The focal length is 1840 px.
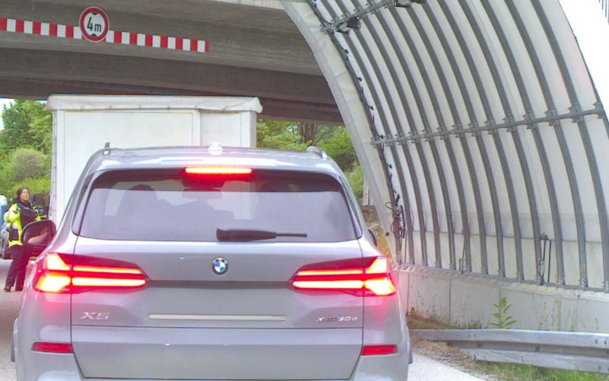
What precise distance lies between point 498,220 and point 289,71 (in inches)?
1054

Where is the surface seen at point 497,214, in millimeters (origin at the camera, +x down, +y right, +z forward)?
(293, 2368, 22572)

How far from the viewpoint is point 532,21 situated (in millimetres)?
19034

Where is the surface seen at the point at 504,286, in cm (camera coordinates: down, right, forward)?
(111, 233, 2153)

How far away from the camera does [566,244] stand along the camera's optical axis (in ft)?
67.0

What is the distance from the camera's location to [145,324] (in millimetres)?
8530

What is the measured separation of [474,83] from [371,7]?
10.2 ft

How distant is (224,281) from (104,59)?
3721cm

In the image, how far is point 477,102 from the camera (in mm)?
22290

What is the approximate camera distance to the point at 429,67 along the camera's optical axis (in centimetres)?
2370

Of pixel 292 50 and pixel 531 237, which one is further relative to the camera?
pixel 292 50

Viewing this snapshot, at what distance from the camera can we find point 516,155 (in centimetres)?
2132

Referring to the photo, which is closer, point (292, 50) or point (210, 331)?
point (210, 331)

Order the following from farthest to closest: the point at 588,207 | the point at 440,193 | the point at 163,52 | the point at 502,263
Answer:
the point at 163,52 > the point at 440,193 > the point at 502,263 > the point at 588,207

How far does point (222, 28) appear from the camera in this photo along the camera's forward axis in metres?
41.1

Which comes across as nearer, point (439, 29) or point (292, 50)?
point (439, 29)

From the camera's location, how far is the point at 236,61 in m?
42.3

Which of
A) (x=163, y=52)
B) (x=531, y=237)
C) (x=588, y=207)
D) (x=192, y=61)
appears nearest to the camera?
(x=588, y=207)

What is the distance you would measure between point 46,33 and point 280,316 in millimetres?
30686

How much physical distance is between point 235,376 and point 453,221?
16289 millimetres

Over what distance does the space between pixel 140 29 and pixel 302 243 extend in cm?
3139

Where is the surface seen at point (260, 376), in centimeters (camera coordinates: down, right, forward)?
(86, -20, 854)

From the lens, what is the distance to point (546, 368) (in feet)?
53.5
